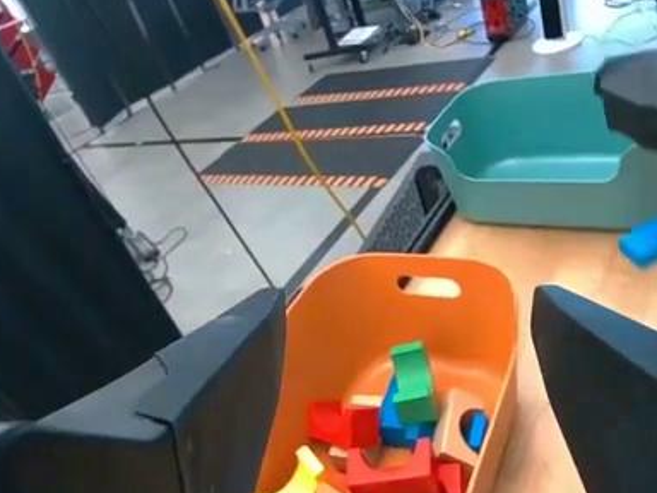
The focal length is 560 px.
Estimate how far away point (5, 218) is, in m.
1.245
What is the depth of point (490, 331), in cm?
47.0
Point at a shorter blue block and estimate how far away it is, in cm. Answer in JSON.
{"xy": [401, 433], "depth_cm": 44.6}
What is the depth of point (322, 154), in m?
3.208
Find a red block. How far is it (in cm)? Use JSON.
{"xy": [394, 485], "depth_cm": 37.6}
